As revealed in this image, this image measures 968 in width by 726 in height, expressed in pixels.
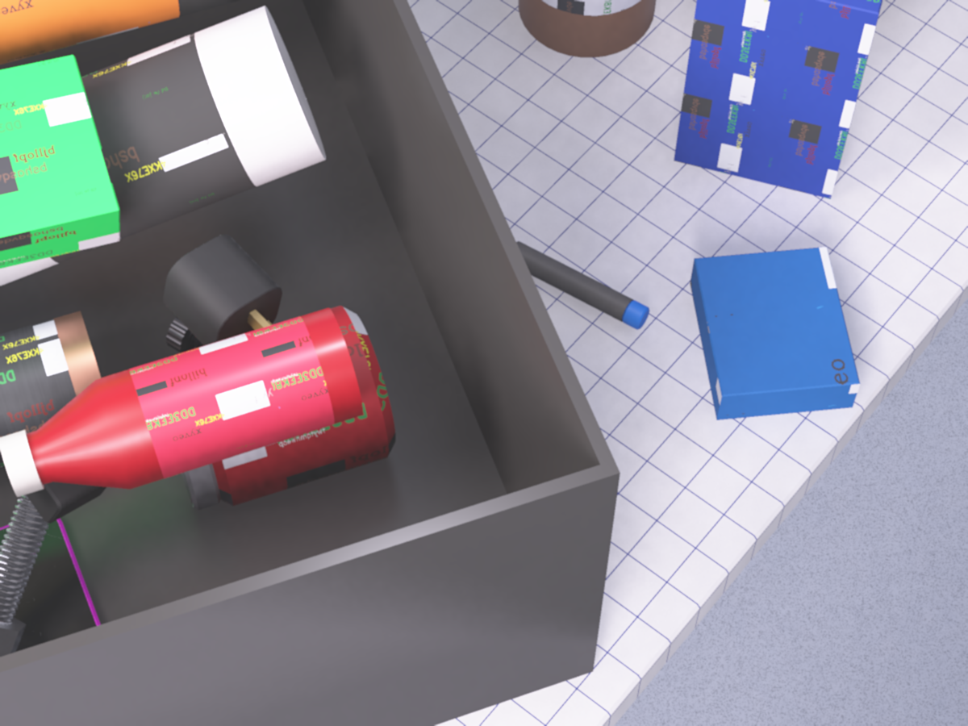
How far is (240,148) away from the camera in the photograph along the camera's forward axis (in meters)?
1.053

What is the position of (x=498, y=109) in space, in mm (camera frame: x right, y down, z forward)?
(9, -157, 1248)

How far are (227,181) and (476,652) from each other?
11.22 inches

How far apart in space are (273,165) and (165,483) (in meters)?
0.186

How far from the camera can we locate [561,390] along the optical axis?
0.900 metres

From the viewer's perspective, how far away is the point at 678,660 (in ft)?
6.016

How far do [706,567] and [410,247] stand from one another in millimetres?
254

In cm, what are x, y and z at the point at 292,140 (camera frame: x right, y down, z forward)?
(-10.1, -11.7, 105.7)

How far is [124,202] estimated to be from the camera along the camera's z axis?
1.057m

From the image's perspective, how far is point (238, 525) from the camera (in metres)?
1.095

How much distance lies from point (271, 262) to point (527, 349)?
286 mm

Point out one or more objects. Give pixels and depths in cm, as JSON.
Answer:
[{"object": "marker", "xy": [584, 288], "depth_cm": 116.3}, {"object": "plug", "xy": [221, 292], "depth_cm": 102.3}]

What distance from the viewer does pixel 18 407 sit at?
1.062 m

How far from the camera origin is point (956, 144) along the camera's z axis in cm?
123.6

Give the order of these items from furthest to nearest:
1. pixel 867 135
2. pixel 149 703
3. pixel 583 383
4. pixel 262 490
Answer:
pixel 867 135 → pixel 583 383 → pixel 262 490 → pixel 149 703

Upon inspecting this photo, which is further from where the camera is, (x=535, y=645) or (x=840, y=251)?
(x=840, y=251)

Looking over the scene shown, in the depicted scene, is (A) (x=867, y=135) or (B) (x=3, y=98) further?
(A) (x=867, y=135)

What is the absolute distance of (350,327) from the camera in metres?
1.060
